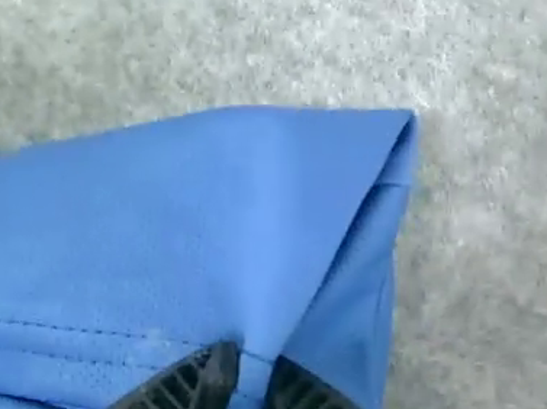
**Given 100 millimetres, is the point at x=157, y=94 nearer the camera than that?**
no

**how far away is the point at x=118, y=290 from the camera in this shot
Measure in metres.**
0.146 metres

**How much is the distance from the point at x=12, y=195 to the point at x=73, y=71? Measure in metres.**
0.035 metres

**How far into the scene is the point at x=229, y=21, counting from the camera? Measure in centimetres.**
17.0 centimetres

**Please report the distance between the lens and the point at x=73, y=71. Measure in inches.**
6.4 inches

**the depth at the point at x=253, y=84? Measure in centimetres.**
16.9 centimetres

